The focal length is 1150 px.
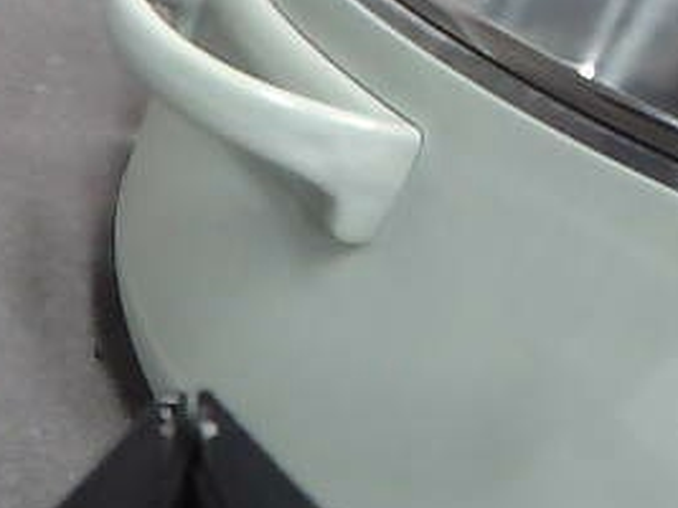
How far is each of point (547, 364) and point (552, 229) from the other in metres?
0.025

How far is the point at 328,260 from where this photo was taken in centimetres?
21.7

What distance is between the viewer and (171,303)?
0.842 ft

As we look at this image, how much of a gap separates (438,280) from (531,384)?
0.92 inches

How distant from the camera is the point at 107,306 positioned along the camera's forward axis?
32.1cm

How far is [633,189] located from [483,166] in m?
0.023

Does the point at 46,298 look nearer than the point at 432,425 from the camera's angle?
No

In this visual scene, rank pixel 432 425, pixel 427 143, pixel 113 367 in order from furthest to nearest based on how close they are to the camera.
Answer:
1. pixel 113 367
2. pixel 432 425
3. pixel 427 143

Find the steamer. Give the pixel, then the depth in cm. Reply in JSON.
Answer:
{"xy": [552, 323], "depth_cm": 19.8}

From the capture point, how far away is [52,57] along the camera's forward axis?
420 mm

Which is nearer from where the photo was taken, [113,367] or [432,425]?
[432,425]

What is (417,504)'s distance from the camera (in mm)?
225

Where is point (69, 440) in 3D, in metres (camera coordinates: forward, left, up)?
(0.278, 0.065, -0.046)

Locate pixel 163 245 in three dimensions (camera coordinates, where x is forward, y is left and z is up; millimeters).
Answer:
(257, 39, 2)

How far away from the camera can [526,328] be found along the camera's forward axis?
20.0cm

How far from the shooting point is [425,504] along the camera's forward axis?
224mm

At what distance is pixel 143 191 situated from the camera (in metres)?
0.271

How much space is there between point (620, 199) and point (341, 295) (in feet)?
0.187
